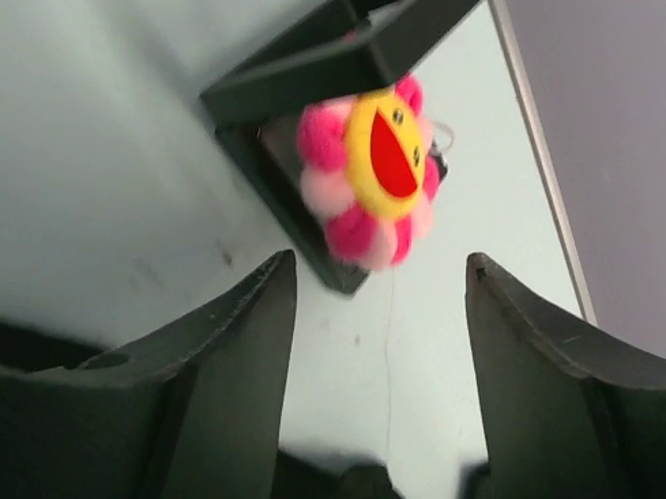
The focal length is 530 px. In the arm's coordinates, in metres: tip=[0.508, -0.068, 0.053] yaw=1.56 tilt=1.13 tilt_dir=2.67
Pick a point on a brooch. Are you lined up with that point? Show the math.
Brooch: pixel (372, 166)
Where the gripper would land if lowered vertically: (349, 261)
Offset right in the image ≈ 0.002 m
Offset up in the image ≈ 0.028 m
Image right, in the arm's axes = (cos(yaw), sin(yaw)) = (cos(1.56), sin(1.56)) = (0.011, 1.000)
Image up, in the arm's axes = (-sin(yaw), cos(yaw)) = (-1.000, 0.011)
Move = offset right · image right + offset up · image up = 0.002 · (0.011, 1.000) + 0.028 · (-1.000, 0.011) = (-0.028, 0.002) m
New position = tip + move = (0.508, -0.068) + (-0.028, 0.002) = (0.480, -0.066) m
Length of the move = √((-0.028)² + 0.002²) = 0.028 m
Lined up (within 0.02 m)? 0.028 ≥ 0.02, so no
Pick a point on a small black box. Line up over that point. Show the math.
Small black box: pixel (270, 186)
Where the gripper would land if lowered vertically: (349, 261)
Offset right in the image ≈ -0.020 m
Offset up in the image ≈ 0.023 m
Image right, in the arm's axes = (cos(yaw), sin(yaw)) = (cos(1.56), sin(1.56)) = (0.011, 1.000)
Image up, in the arm's axes = (-sin(yaw), cos(yaw)) = (-1.000, 0.011)
Move = offset right · image right + offset up · image up = -0.020 · (0.011, 1.000) + 0.023 · (-1.000, 0.011) = (-0.023, -0.020) m
New position = tip + move = (0.508, -0.068) + (-0.023, -0.020) = (0.485, -0.088) m
Length of the move = √((-0.023)² + (-0.020)²) = 0.030 m
Lined up before moving (within 0.02 m)? 0.030 ≥ 0.02, so no
